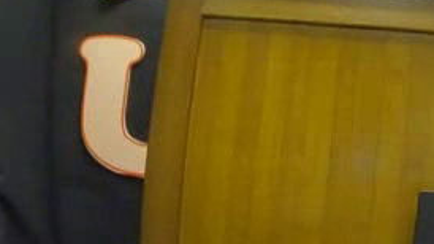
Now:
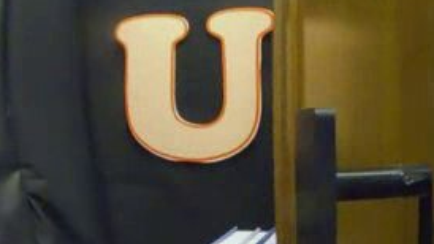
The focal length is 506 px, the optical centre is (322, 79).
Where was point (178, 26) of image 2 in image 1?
[135, 49]
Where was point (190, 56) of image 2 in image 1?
[143, 78]
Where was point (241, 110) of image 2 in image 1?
hidden
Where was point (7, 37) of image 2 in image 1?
out of view
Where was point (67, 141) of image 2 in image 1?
[26, 142]
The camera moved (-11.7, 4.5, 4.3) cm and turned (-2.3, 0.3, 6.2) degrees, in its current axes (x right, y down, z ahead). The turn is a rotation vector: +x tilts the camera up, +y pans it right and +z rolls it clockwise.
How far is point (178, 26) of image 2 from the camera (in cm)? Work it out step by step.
Same point in image 1: (135, 49)
Lens distortion: too large to triangulate
Depth ≈ 92.4 cm
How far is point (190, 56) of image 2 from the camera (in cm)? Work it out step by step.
Same point in image 1: (143, 78)
Lens distortion: too large to triangulate
Depth ≈ 92.1 cm
